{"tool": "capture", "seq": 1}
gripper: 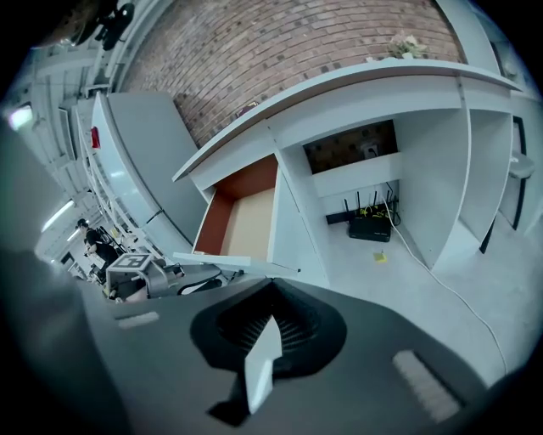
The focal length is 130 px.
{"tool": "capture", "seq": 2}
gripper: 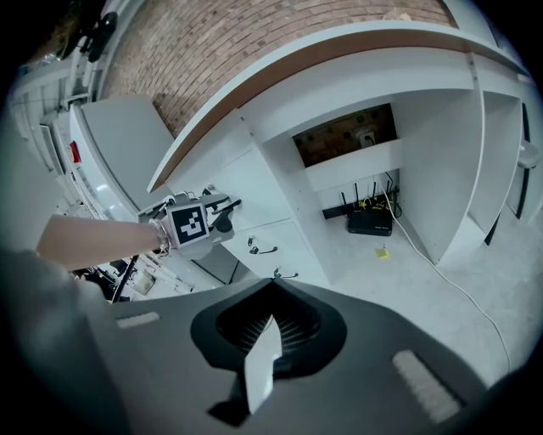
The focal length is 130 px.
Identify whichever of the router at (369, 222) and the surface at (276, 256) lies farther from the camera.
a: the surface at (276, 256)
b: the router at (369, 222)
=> b
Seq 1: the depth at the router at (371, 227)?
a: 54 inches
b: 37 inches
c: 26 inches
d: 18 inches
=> c
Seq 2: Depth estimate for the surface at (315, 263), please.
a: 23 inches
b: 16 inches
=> b
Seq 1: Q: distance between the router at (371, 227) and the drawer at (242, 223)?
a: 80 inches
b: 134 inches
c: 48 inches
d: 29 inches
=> d
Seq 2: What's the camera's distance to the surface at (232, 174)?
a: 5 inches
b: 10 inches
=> b
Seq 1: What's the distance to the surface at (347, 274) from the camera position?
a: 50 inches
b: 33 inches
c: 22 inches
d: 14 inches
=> c
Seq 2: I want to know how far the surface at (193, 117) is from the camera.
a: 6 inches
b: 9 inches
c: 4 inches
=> a
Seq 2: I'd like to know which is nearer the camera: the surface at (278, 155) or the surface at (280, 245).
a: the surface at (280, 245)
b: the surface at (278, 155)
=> b
